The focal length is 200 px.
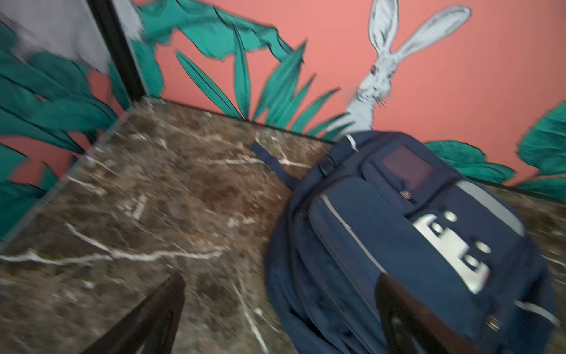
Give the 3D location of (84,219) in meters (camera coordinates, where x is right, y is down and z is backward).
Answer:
(-0.291, 0.067, -0.298)

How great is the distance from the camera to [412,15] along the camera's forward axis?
1.071 feet

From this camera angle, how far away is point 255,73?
0.428m

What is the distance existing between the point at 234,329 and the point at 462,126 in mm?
590

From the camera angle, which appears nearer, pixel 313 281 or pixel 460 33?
pixel 313 281

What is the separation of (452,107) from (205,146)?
534mm

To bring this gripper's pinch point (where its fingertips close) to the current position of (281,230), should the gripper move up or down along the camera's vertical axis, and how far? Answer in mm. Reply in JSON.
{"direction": "down", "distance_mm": 32}

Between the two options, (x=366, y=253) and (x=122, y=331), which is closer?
(x=122, y=331)

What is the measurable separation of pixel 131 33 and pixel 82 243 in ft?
1.249

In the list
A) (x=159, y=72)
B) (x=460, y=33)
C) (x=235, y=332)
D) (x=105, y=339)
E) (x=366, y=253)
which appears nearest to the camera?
(x=105, y=339)

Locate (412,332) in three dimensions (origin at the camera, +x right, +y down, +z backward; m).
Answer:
(0.048, 0.053, -0.070)

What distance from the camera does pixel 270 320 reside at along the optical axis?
26.7 centimetres

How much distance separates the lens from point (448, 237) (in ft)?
1.091

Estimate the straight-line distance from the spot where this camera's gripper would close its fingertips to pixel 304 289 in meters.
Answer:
0.186

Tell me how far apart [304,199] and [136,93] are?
1.524ft

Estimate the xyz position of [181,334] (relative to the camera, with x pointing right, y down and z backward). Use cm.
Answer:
(-11.8, 18.7, -24.3)

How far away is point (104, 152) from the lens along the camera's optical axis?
367 millimetres

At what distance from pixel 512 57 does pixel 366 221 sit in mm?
383

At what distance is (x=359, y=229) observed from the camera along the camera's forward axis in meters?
0.304

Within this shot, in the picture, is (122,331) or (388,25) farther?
(388,25)

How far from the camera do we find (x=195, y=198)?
0.348m

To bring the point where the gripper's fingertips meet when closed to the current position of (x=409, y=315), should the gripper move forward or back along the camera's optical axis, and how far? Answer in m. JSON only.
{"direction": "back", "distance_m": 0.023}

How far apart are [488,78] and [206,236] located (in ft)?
1.911

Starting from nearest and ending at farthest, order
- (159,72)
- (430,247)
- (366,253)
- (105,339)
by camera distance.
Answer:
(105,339), (366,253), (430,247), (159,72)

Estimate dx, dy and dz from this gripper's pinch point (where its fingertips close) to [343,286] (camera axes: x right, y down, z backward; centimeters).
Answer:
(8.5, 8.7, -16.0)

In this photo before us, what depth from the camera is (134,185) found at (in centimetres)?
34.1

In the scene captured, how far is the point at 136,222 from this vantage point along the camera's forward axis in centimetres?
30.8
